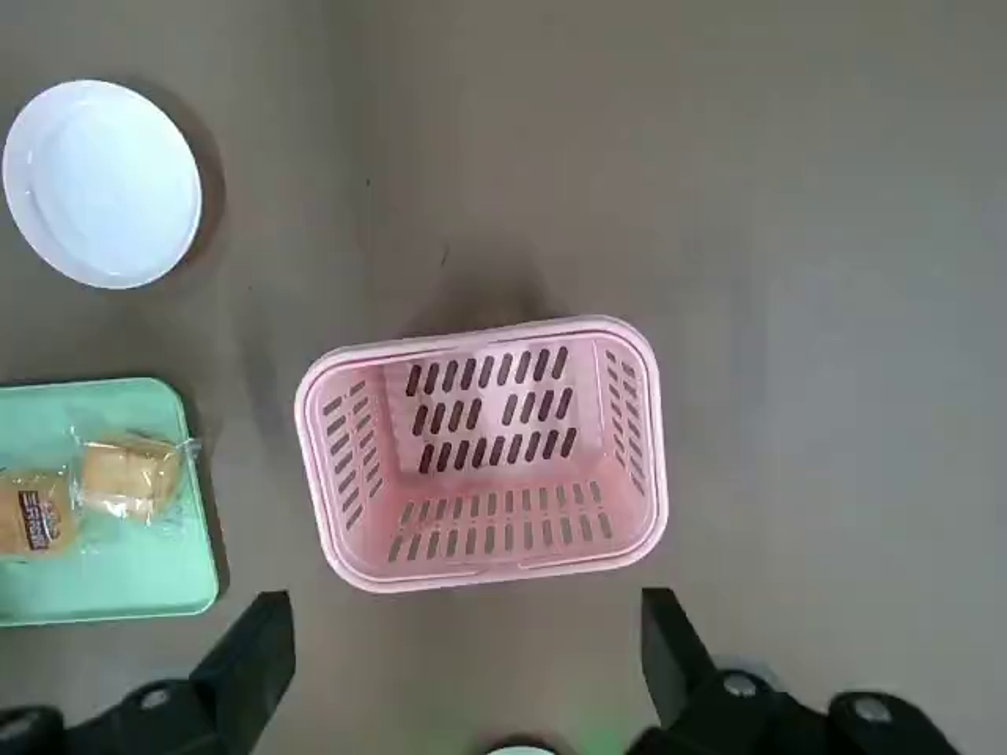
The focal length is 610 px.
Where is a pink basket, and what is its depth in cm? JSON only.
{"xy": [491, 455], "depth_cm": 62.5}
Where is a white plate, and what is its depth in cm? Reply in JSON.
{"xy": [103, 192], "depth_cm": 57.6}
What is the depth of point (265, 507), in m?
0.644
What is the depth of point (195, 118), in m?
0.561
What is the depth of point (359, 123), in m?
0.557
